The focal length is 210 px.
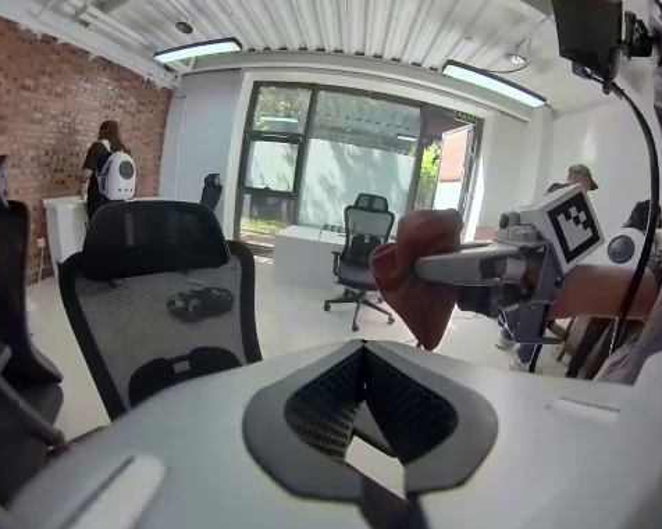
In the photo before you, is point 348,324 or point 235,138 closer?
point 348,324

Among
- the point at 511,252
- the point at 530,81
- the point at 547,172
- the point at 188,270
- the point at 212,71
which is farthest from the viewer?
the point at 212,71

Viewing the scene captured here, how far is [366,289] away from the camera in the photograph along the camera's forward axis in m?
1.698

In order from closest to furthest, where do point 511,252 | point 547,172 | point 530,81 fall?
point 511,252, point 530,81, point 547,172

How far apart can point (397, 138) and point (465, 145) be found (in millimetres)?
1119

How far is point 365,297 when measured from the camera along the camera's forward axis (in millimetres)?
2007

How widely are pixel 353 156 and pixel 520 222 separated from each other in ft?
9.496

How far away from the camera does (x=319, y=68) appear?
2056 millimetres

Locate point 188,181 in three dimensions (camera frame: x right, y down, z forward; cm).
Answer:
(-213.8, -116.3, 271.5)

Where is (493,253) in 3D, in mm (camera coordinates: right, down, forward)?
(143, -7, 154)

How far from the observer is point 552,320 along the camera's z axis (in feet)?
0.493

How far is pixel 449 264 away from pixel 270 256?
3.140 metres

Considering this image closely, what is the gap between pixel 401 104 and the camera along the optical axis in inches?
92.79

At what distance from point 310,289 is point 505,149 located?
3.210m

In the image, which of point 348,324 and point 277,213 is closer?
point 348,324

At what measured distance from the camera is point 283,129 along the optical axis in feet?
8.726

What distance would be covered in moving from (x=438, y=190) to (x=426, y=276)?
11.520 ft

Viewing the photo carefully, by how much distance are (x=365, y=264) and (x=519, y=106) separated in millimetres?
3113

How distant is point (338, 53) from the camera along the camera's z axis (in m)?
1.874

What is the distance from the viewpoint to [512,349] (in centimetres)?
149.7

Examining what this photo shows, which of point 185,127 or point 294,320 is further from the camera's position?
point 185,127

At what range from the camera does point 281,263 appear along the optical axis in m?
2.428

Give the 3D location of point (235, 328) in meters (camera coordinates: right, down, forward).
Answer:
(-0.272, 0.184, 0.582)
